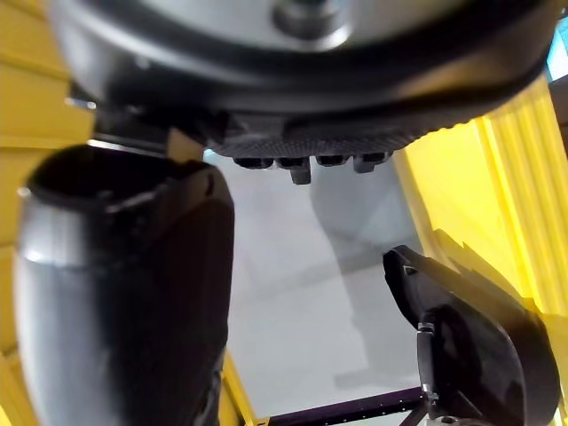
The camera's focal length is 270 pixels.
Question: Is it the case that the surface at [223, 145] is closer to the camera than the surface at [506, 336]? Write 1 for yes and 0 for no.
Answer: 1

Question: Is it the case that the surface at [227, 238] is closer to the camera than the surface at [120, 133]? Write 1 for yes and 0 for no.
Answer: 0

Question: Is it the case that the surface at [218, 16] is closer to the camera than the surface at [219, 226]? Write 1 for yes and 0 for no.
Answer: 1

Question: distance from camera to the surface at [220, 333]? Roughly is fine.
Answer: 8 cm

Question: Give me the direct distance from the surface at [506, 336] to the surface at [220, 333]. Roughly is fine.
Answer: 22 cm

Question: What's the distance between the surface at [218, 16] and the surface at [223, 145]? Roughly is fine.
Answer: 3 cm

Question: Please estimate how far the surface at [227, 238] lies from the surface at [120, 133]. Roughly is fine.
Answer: 4 cm

